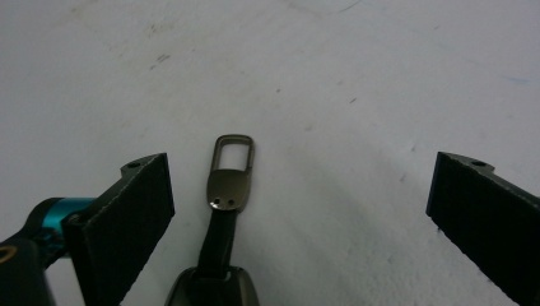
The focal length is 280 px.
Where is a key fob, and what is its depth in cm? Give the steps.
Pixel: (198, 291)
Edge pixels: (175, 286), (254, 286)
Size in pixels = 254 − 175 = 79 px
Actual size ≈ 3.2 cm
Depth = focal length × actual size / size in pixels = 280 × 3.2 / 79 = 11.3 cm
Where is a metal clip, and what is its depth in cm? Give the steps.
Pixel: (229, 181)
Edge pixels: (210, 170), (250, 174)
Size in pixels = √((250 − 210)² + (174 − 170)²) = 40 px
Actual size ≈ 2.1 cm
Depth = focal length × actual size / size in pixels = 280 × 2.1 / 40 = 14.7 cm
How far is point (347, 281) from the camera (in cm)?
11.8
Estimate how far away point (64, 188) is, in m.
0.145
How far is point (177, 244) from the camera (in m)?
0.129
